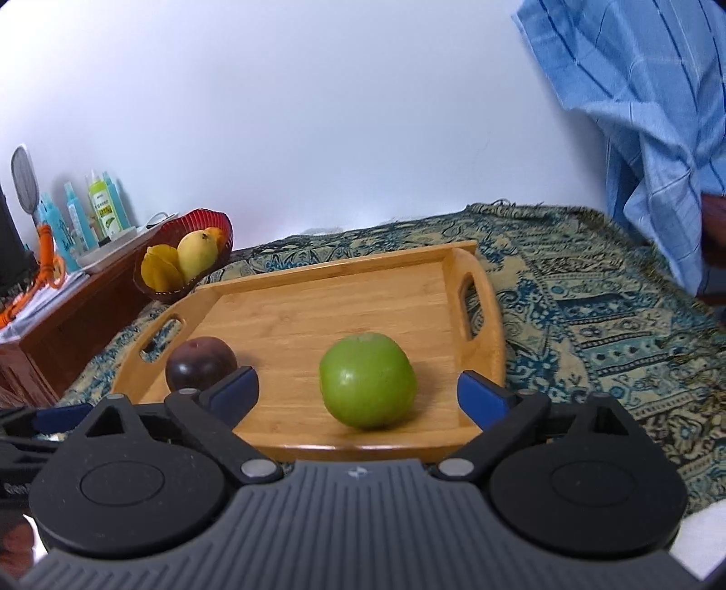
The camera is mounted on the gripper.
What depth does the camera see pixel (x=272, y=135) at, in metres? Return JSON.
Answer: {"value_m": 0.651}
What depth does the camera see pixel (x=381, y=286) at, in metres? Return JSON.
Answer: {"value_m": 0.365}
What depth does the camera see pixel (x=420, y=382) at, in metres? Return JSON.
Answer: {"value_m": 0.233}
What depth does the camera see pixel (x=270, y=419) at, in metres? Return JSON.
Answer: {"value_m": 0.235}
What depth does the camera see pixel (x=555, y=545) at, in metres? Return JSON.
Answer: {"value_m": 0.033}
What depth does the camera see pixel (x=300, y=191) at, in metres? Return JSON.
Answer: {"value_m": 0.704}
